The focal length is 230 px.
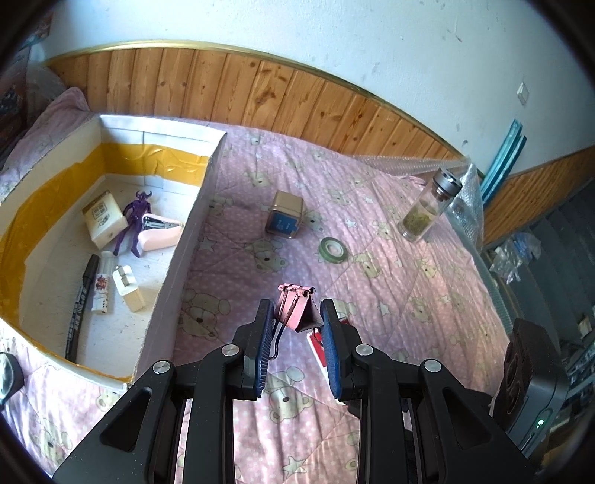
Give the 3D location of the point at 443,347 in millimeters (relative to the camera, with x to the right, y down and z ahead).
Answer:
(261, 176, 314)

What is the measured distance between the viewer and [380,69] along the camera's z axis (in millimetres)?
477

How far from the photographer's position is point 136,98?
1.425 ft

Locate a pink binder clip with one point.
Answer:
(295,309)

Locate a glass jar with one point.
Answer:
[428,212]

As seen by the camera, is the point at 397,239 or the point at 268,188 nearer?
the point at 268,188

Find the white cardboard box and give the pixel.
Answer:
(185,238)

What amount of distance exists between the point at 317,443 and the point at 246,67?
0.737 meters

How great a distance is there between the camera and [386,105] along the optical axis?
564 millimetres

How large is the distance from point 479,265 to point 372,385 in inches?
32.02

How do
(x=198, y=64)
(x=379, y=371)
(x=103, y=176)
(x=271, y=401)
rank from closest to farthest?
(x=379, y=371) → (x=271, y=401) → (x=103, y=176) → (x=198, y=64)

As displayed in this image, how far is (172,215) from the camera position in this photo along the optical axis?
0.299m

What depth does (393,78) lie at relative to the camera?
1.634 feet

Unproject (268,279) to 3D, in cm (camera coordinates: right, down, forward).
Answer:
(-3.4, 4.1, 29.3)

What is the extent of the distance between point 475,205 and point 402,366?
1016mm

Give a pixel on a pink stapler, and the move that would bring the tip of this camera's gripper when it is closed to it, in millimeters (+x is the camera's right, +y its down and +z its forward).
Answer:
[159,233], offset (-165, -52, 116)

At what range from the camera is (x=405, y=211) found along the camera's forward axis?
59.2cm

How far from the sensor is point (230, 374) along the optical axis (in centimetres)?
7.0

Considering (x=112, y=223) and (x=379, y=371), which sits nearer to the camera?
(x=379, y=371)

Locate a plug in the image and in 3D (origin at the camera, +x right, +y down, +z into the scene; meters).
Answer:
[128, 287], at (-0.157, 0.038, 0.173)

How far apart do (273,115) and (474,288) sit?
0.739m

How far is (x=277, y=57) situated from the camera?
44.2cm

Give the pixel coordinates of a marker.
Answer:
[79,298]
